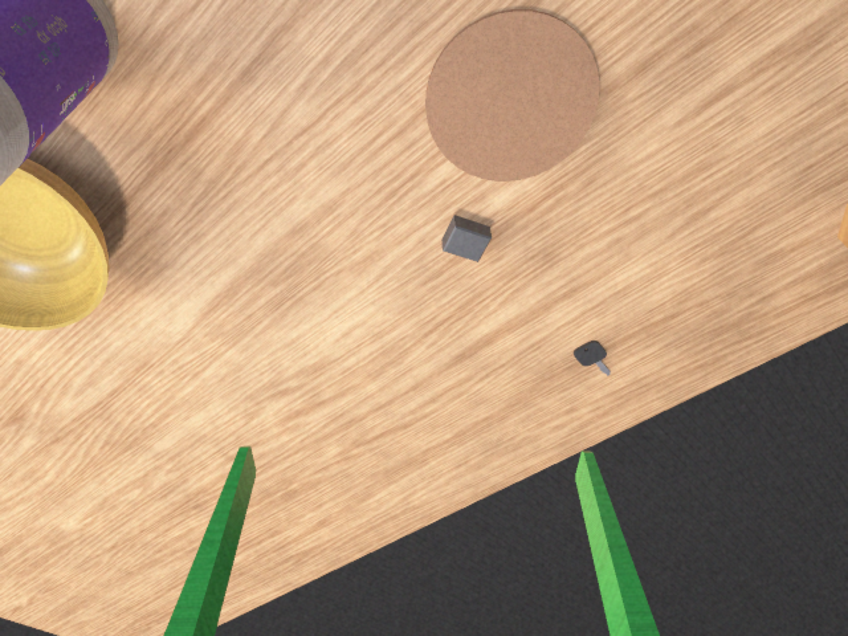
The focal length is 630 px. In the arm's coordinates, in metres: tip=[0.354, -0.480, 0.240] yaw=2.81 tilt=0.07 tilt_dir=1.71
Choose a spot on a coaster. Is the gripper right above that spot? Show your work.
Coaster: at (512, 94)
Where the gripper would land: (407, 48)
Offset right in the picture ≈ 0.062 m
Offset up in the picture ≈ -0.025 m
Picture right, in the arm's axes = (cos(yaw), sin(yaw)) = (cos(2.81), sin(2.81)) = (-0.946, 0.326)
Picture up, in the arm's axes = (-sin(yaw), cos(yaw)) = (-0.326, -0.946)
Move = offset right · picture right + offset up · picture up = 0.062 · (-0.946, 0.326) + (-0.025) · (-0.326, -0.946) = (-0.051, 0.044) m
New position = tip + move = (0.354, -0.480) + (-0.051, 0.044) = (0.303, -0.436) m
Distance to move = √((-0.051)² + 0.044²) = 0.067 m
Lined up (within 0.02 m)? 0.067 ≥ 0.02, so no
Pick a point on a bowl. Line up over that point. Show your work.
Bowl: at (48, 252)
Where the gripper would land: (407, 48)
Offset right in the picture ≈ -0.252 m
Offset up in the picture ≈ -0.138 m
Picture right, in the arm's axes = (cos(yaw), sin(yaw)) = (cos(2.81), sin(2.81)) = (-0.946, 0.326)
Picture up, in the arm's axes = (-sin(yaw), cos(yaw)) = (-0.326, -0.946)
Move = offset right · picture right + offset up · picture up = -0.252 · (-0.946, 0.326) + (-0.138) · (-0.326, -0.946) = (0.283, 0.048) m
New position = tip + move = (0.354, -0.480) + (0.283, 0.048) = (0.637, -0.432) m
Distance to move = √(0.283² + 0.048²) = 0.287 m
Already lined up (within 0.02 m)? 0.287 ≥ 0.02, so no
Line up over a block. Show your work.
Block: at (467, 239)
Where the gripper would land: (407, 48)
Offset right in the picture ≈ 0.039 m
Offset up in the picture ≈ -0.120 m
Picture right, in the arm's axes = (cos(yaw), sin(yaw)) = (cos(2.81), sin(2.81)) = (-0.946, 0.326)
Picture up, in the arm's axes = (-sin(yaw), cos(yaw)) = (-0.326, -0.946)
Move = offset right · picture right + offset up · picture up = 0.039 · (-0.946, 0.326) + (-0.120) · (-0.326, -0.946) = (0.002, 0.126) m
New position = tip + move = (0.354, -0.480) + (0.002, 0.126) = (0.356, -0.354) m
Distance to move = √(0.002² + 0.126²) = 0.126 m
Already lined up (within 0.02 m)? 0.126 ≥ 0.02, so no
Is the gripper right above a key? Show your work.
Key: at (591, 355)
Where the gripper would land: (407, 48)
Offset right in the picture ≈ 0.152 m
Offset up in the picture ≈ -0.246 m
Picture right, in the arm's axes = (cos(yaw), sin(yaw)) = (cos(2.81), sin(2.81)) = (-0.946, 0.326)
Picture up, in the arm's axes = (-sin(yaw), cos(yaw)) = (-0.326, -0.946)
Move = offset right · picture right + offset up · picture up = 0.152 · (-0.946, 0.326) + (-0.246) · (-0.326, -0.946) = (-0.064, 0.282) m
New position = tip + move = (0.354, -0.480) + (-0.064, 0.282) = (0.290, -0.198) m
Distance to move = √((-0.064)² + 0.282²) = 0.289 m
Lined up (within 0.02 m)? 0.289 ≥ 0.02, so no
